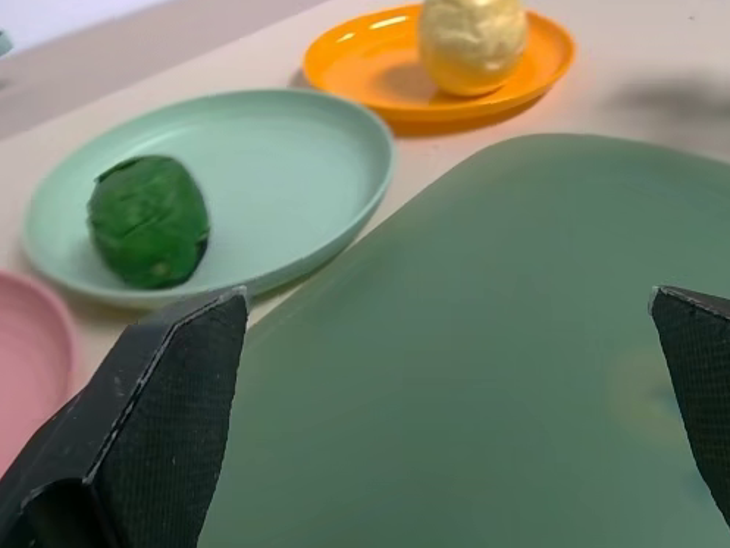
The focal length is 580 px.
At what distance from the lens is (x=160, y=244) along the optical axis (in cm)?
25.9

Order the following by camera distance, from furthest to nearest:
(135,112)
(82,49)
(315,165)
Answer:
(82,49) → (135,112) → (315,165)

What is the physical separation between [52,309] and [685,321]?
0.244 m

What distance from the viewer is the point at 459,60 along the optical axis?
0.356 m

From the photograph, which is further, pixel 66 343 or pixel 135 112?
pixel 135 112

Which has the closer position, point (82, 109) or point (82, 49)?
point (82, 109)

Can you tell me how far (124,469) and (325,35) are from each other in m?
0.447

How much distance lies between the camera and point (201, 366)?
0.267ft

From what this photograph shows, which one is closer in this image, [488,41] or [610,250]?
[610,250]

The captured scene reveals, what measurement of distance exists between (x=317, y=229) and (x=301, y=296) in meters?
0.045

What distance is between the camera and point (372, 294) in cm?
25.6

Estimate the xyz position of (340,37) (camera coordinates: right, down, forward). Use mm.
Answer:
(-20, -191, 465)

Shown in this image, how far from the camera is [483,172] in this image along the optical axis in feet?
1.046

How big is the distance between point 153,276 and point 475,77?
23.0 centimetres

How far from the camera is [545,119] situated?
1.179ft

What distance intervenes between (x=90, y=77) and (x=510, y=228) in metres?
0.414

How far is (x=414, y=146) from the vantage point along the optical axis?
0.353 m

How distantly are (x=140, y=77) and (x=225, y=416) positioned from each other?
1.574ft

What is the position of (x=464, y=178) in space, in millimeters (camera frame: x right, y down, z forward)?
(55, -53, 316)

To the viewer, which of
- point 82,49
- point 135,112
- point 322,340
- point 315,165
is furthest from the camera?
point 82,49

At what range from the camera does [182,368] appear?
0.076m

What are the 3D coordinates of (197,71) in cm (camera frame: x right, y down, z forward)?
(-14.1, -17.1, 49.1)

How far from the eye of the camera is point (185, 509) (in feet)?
0.244
